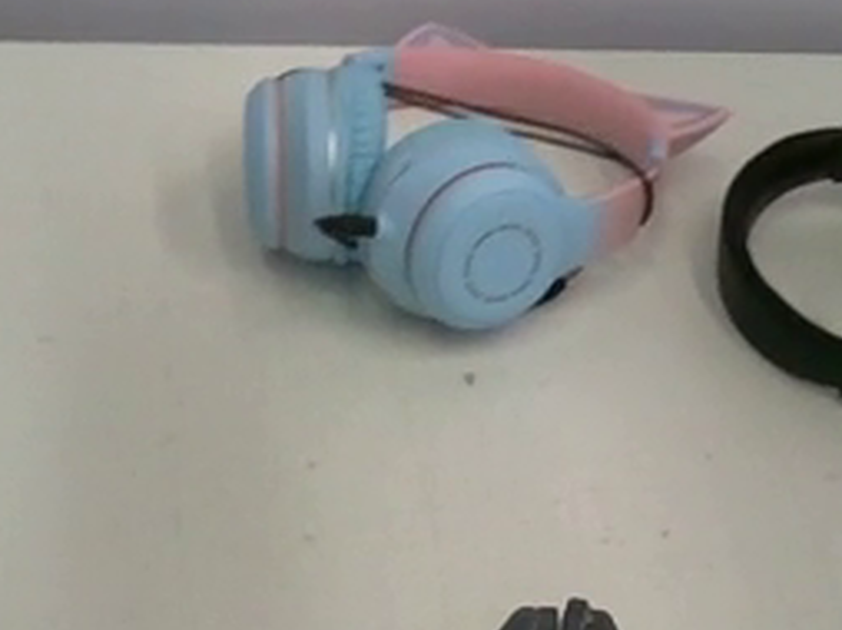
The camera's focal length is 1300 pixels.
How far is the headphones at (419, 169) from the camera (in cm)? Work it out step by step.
Physical span ≈ 16.6 cm
Edges: (245, 118), (636, 233)
Apparent span = √((636 − 245)² + (233 − 118)²) = 408 px
Depth = focal length × physical span / apparent span = 1300 × 16.6 / 408 = 52.9 cm
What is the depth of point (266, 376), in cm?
51.1
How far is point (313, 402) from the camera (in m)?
0.506
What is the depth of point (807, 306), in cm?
60.0
